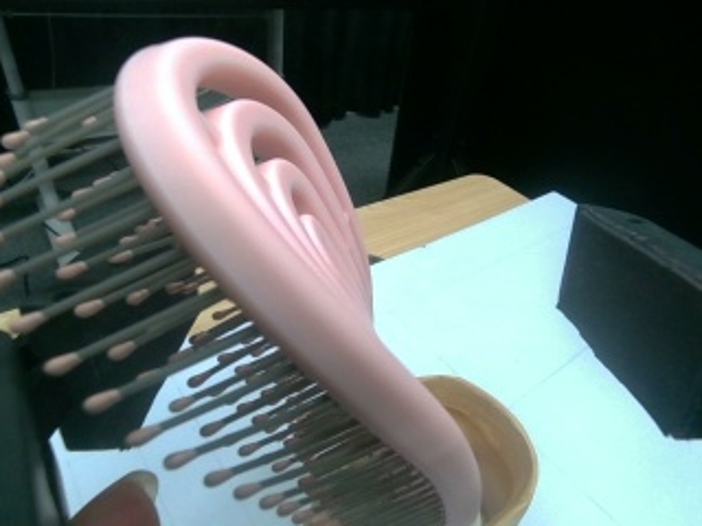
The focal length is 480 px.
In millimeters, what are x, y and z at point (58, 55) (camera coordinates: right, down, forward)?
(-782, -554, 1272)

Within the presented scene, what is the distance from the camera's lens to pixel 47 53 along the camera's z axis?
1.25m

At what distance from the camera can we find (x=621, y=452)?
27.5cm

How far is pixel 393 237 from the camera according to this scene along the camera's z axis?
1.449ft

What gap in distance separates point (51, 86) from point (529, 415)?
1.49 metres

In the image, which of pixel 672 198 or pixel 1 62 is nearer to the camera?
pixel 672 198

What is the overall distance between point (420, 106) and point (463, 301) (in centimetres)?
114.7

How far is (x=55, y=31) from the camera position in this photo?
1242 mm

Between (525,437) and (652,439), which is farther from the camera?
(652,439)

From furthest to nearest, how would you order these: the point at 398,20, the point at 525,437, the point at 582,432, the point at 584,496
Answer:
the point at 398,20
the point at 582,432
the point at 584,496
the point at 525,437

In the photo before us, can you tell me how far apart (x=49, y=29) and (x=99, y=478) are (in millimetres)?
1390

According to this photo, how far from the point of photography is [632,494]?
0.26 m

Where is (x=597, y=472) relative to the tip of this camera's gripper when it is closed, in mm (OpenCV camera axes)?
(132, 122, 155)

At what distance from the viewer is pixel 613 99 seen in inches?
40.31

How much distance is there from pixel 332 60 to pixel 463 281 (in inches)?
75.71

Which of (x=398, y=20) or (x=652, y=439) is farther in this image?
(x=398, y=20)

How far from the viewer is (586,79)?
106.6 centimetres

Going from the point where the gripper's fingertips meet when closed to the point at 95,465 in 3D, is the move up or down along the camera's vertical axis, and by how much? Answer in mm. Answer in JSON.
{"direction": "down", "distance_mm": 104}

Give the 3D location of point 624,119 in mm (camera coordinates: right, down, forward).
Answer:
(586, -309, 1010)

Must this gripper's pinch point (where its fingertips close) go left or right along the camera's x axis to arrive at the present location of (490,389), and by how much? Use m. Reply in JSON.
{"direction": "right", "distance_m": 0.082}

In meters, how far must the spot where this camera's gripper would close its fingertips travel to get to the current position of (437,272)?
0.29

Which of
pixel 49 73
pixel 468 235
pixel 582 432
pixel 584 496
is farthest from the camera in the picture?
pixel 49 73

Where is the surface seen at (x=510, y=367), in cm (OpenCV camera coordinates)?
(10.7, 7.0, 31.7)

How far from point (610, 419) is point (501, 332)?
8.7 centimetres

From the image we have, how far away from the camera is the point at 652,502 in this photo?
252 millimetres

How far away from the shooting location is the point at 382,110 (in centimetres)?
249.2

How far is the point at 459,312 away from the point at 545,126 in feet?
3.22
